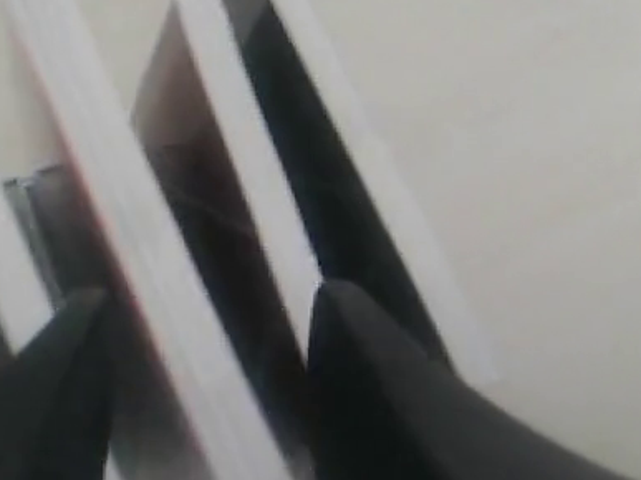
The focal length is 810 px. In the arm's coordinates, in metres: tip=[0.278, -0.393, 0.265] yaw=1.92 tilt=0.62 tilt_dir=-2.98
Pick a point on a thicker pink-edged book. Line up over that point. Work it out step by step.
Thicker pink-edged book: pixel (151, 270)
Spot straight below the gripper: (179, 379)
Error right in the picture ≈ -0.007 m
Error up in the picture ≈ 0.025 m
Picture right, in the arm's axes = (cos(yaw), sin(yaw)) = (cos(1.92), sin(1.92)) = (-0.342, 0.940)
Picture up, in the arm's axes = (-sin(yaw), cos(yaw)) = (-0.940, -0.342)
Move = error right × picture right + error up × picture up = -0.007 × (-0.342, 0.940) + 0.025 × (-0.940, -0.342) = (-0.021, -0.015) m
Goal = tip + move = (0.278, -0.393) + (-0.021, -0.015) = (0.257, -0.408) m
Length of the move = √((-0.021)² + (-0.015)²) = 0.026 m
Lined up before the move (within 0.02 m)? 0.026 ≥ 0.02, so no
